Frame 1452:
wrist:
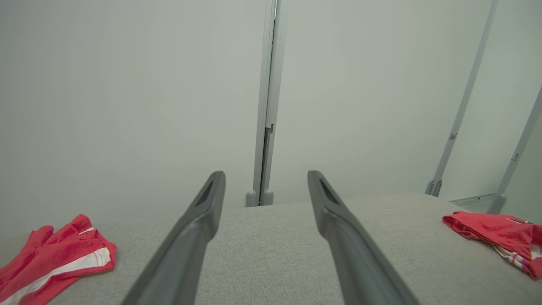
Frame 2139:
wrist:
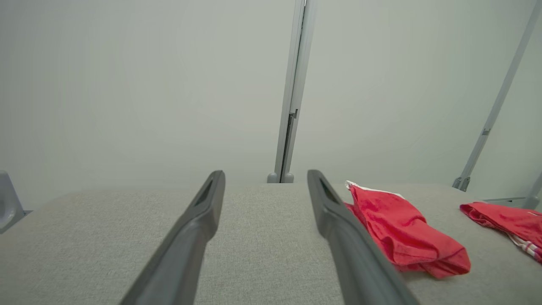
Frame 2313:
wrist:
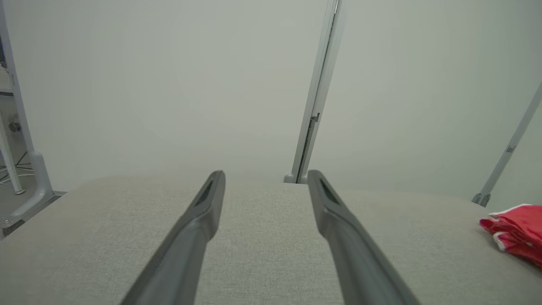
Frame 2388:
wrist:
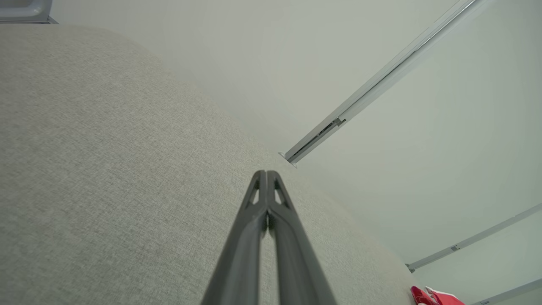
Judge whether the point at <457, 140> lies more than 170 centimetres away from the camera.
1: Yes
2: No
2
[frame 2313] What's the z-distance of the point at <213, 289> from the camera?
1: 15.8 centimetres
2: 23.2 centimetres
2
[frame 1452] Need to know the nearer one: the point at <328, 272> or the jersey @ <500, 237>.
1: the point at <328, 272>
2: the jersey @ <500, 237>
1
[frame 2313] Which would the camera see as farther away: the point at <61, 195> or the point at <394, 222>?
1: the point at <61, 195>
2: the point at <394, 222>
1
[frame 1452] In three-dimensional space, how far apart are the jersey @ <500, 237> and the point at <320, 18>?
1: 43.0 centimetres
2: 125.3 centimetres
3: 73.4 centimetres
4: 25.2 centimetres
3
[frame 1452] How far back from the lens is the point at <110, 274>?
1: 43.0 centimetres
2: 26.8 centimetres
2
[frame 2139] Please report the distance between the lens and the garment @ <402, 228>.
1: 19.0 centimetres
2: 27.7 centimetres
2
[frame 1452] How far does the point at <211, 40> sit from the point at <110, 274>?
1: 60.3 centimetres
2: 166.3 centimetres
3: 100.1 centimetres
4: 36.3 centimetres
1
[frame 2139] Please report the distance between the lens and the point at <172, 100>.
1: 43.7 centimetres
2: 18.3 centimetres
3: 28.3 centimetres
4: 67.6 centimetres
4
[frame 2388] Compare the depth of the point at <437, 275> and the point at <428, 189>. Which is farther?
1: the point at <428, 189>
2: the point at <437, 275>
2
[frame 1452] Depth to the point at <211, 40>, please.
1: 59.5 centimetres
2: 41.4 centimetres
1
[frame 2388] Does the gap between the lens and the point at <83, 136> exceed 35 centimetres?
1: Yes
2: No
2
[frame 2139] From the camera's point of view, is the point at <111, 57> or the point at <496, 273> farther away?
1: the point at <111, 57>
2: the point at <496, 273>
1
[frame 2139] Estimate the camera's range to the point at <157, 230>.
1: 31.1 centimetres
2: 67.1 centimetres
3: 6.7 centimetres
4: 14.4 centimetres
1
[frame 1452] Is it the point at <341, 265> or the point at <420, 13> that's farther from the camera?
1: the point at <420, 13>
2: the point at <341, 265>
1
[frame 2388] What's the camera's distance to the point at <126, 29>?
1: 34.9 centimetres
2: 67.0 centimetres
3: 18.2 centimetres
2
